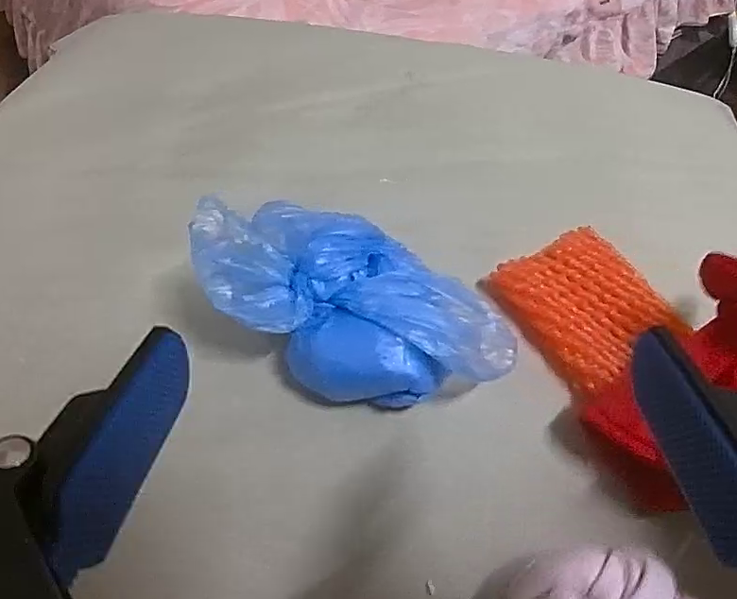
**Question:** Which is farther out, the spot at pixel (62, 35) or the spot at pixel (338, 194)?
**Answer:** Comparing the spot at pixel (62, 35) with the spot at pixel (338, 194), the object at greater depth is the spot at pixel (62, 35).

**Question:** How far does the spot at pixel (710, 269) lie from the point of view of this shot?
**Answer:** Along the camera's viewing axis, the spot at pixel (710, 269) is 20.0 centimetres out.

**Question:** Let me know the depth of the spot at pixel (633, 208).
**Answer:** In camera coordinates, the spot at pixel (633, 208) has a depth of 32.0 centimetres.

**Question:** Looking at this photo, what's the depth of the spot at pixel (508, 397)?
**Answer:** In camera coordinates, the spot at pixel (508, 397) has a depth of 23.2 centimetres.

**Question:** Can you measure the spot at pixel (508, 397) to the spot at pixel (710, 269)?
**Answer:** From the spot at pixel (508, 397) to the spot at pixel (710, 269) it is 9.6 centimetres.

**Question:** Give me the depth of the spot at pixel (311, 420).
**Answer:** The estimated depth of the spot at pixel (311, 420) from the camera is 21.9 centimetres.

